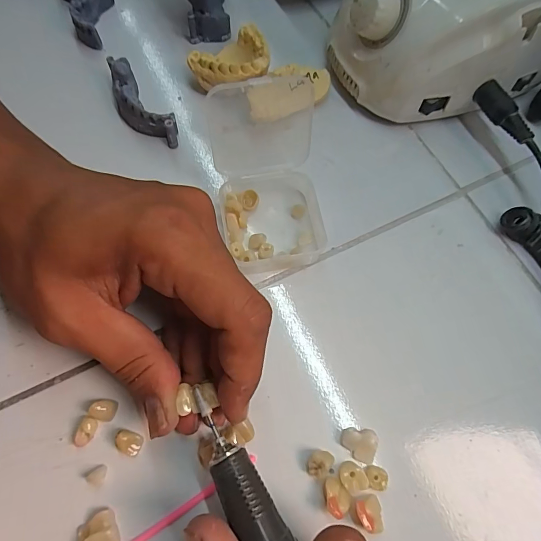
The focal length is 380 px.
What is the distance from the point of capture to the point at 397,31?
219mm

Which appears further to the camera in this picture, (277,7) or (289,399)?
(277,7)

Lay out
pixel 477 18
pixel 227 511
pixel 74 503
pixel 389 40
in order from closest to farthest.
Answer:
1. pixel 227 511
2. pixel 74 503
3. pixel 477 18
4. pixel 389 40

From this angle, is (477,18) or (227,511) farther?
(477,18)

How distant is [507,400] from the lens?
21.1cm

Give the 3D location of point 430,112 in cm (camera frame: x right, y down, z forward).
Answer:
(10.7, -10.6, 24.6)

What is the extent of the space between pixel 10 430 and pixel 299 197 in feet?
0.637

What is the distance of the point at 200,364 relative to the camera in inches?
7.00

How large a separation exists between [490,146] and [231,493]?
287 millimetres

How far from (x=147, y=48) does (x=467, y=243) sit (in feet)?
0.883

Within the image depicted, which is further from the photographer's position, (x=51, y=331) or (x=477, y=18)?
(x=477, y=18)

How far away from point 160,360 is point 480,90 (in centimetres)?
25.4

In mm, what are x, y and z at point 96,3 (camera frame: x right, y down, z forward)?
(-132, -203, 276)

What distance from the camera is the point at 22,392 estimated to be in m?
0.190

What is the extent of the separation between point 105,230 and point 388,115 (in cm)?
20.0

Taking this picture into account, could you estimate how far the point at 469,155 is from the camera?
280mm

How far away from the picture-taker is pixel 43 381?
19.3cm

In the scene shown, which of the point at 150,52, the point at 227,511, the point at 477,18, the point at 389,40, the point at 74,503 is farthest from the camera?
the point at 150,52

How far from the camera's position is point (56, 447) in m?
0.182

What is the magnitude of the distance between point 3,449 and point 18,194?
0.392 ft

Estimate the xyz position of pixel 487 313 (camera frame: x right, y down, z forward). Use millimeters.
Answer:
(128, 25, 224)

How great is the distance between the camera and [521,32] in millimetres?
213

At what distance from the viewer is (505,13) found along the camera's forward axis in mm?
204
